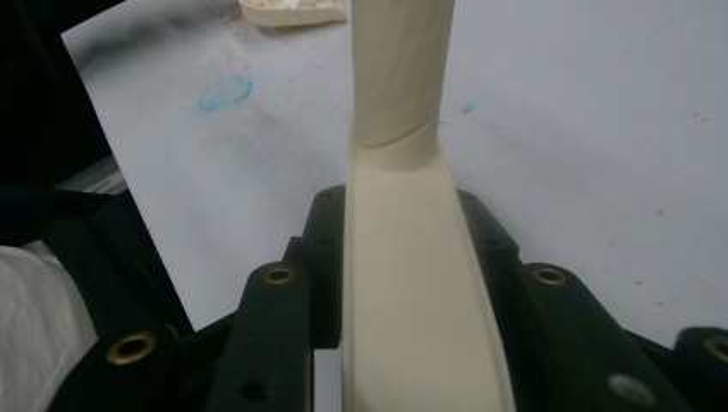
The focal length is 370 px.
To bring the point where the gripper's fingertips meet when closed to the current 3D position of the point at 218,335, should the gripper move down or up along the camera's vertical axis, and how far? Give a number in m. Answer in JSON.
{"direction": "down", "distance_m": 0.018}

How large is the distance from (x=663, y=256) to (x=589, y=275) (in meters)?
0.038

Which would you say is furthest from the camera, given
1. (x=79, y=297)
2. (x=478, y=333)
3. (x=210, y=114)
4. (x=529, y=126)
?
(x=210, y=114)

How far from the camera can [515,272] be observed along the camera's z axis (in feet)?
0.239

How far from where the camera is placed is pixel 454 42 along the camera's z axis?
0.312 meters

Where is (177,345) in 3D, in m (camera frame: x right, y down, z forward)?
(-0.030, 0.023, 0.061)

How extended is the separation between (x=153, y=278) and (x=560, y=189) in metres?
0.299

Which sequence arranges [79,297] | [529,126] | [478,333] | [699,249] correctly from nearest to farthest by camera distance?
[478,333] < [699,249] < [529,126] < [79,297]

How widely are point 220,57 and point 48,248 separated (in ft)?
0.744

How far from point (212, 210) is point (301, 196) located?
6.3 cm

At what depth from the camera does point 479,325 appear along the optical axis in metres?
0.067

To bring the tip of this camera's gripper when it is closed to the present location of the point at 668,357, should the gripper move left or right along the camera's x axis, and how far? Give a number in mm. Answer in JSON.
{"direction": "right", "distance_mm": 42}

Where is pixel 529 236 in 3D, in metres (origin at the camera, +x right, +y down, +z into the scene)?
(0.091, 0.017, 0.203)

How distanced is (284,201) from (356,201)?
0.163 metres

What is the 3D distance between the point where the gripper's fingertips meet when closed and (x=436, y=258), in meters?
0.035

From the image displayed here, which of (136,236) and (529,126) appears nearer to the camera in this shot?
(529,126)

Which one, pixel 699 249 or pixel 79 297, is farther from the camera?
pixel 79 297

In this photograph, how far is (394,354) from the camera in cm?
6.4

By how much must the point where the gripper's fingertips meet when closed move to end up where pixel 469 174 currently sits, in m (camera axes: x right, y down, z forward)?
(0.058, -0.026, 0.121)

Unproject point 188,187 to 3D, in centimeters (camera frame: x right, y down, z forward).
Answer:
(-12.7, -1.3, 27.1)

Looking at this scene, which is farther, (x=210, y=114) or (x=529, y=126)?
(x=210, y=114)

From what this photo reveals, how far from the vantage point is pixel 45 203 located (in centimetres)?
34.2

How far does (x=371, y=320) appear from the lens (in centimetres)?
6.9

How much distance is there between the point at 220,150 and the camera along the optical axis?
287 mm

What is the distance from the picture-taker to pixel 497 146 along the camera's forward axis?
0.794 ft

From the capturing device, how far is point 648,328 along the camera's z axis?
0.168 metres

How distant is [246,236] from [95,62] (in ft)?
1.086
